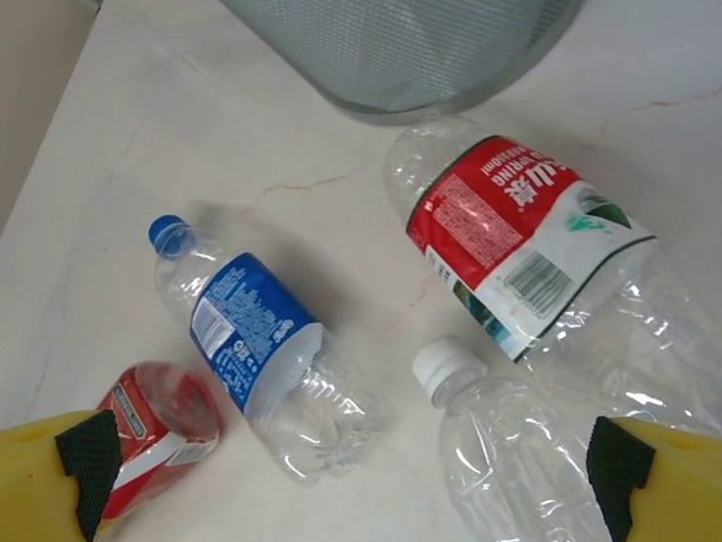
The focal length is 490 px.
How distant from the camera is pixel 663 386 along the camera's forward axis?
219mm

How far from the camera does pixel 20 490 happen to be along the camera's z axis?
2.65 inches

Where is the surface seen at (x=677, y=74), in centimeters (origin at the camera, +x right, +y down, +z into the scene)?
(16.7, -10.4, 25.6)

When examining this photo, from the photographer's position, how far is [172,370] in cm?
32.3

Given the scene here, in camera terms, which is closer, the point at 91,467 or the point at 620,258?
the point at 91,467

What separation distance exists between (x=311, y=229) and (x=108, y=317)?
0.216m

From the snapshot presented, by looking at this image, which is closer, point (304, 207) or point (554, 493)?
point (554, 493)

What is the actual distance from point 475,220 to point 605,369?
93 mm

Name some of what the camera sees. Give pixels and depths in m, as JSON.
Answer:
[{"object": "white cap", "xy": [445, 368], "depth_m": 0.231}, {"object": "blue cap", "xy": [169, 235], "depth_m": 0.346}, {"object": "red label", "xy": [497, 221], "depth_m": 0.232}]

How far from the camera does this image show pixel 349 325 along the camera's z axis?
30.3 cm

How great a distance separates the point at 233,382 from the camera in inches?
11.07

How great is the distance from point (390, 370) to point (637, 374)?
0.408 feet

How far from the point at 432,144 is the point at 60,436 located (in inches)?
8.70

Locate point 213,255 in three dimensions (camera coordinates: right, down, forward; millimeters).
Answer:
(-103, -11, 334)

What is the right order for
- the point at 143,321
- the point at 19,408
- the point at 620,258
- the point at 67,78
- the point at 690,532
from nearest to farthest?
the point at 690,532 < the point at 620,258 < the point at 143,321 < the point at 19,408 < the point at 67,78

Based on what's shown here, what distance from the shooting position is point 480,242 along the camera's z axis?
9.23 inches

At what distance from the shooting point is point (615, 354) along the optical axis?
0.758 feet

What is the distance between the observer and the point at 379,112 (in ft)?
1.064
